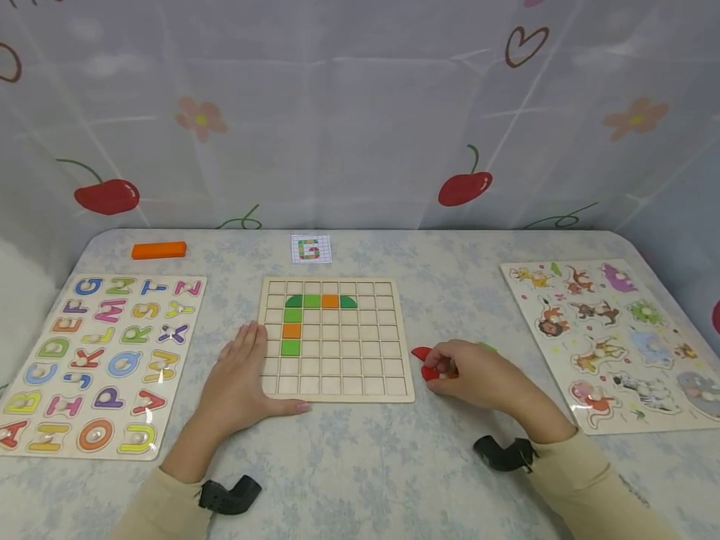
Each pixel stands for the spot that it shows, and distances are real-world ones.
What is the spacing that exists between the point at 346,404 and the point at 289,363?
9.9cm

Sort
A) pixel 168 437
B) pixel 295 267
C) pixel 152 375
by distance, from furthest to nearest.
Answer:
pixel 295 267 > pixel 152 375 > pixel 168 437

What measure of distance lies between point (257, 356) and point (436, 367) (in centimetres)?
24.7

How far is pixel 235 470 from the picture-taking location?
40.7 cm

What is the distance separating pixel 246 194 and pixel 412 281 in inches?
12.84

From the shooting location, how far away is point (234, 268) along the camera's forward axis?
0.602 meters

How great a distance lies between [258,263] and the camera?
0.610 metres

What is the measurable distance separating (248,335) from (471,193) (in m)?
0.467

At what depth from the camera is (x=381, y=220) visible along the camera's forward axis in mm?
686

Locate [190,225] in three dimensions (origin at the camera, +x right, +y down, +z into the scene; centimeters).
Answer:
(-31.7, -9.3, 64.0)

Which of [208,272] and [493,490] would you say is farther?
[208,272]

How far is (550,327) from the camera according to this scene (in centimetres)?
57.6

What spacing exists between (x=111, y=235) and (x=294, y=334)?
1.370 feet

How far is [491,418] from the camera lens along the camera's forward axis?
484mm

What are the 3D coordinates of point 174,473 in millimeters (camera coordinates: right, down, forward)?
(-193, 236, 353)

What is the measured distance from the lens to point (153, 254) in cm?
59.0

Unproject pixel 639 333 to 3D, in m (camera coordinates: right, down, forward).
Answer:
(0.410, 0.104, 0.584)

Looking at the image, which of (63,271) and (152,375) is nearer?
(152,375)

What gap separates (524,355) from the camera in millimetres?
545

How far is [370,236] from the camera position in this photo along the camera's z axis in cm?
67.0

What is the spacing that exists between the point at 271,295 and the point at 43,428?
0.347m

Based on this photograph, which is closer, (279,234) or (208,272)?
(208,272)

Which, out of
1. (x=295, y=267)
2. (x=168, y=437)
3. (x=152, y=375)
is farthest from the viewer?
(x=295, y=267)
